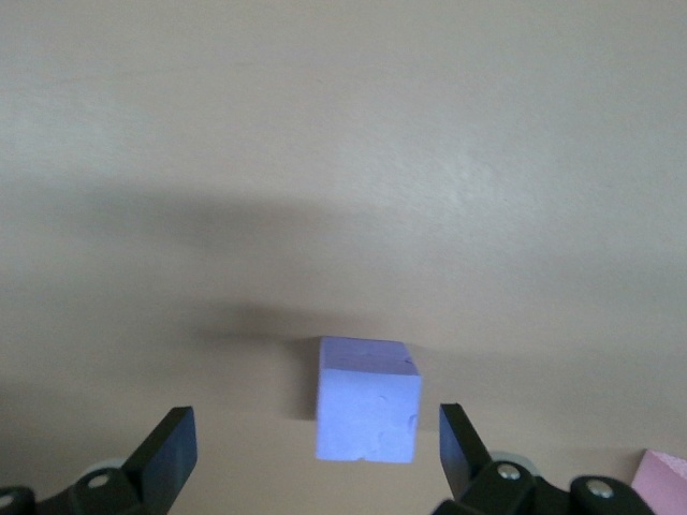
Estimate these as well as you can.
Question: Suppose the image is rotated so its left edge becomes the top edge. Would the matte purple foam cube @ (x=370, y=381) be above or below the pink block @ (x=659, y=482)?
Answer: above

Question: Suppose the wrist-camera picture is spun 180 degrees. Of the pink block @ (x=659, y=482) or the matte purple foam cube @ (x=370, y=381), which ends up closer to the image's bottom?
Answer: the matte purple foam cube

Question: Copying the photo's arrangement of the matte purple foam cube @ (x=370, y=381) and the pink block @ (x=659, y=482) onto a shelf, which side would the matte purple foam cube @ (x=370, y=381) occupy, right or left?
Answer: left

